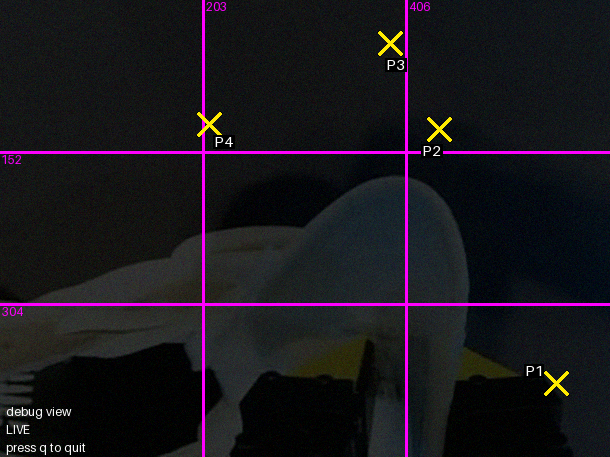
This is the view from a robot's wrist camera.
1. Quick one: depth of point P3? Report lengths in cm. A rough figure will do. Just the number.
21
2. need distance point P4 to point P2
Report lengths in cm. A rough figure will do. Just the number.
13
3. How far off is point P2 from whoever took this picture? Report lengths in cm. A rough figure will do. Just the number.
21
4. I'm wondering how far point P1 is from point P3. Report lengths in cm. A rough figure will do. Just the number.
26
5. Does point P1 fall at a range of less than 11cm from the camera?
No.
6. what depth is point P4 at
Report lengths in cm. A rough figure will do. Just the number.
20
